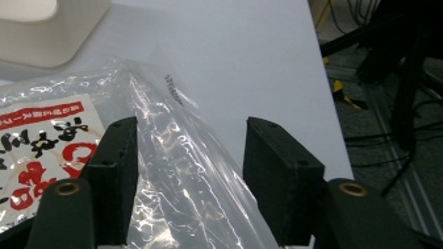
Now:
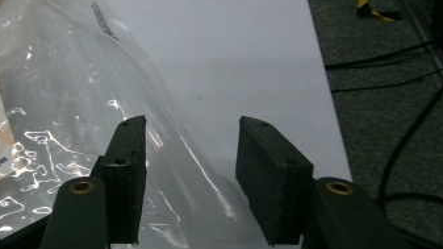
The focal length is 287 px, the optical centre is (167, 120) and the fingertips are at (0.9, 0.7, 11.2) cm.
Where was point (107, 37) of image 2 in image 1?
[177, 105]
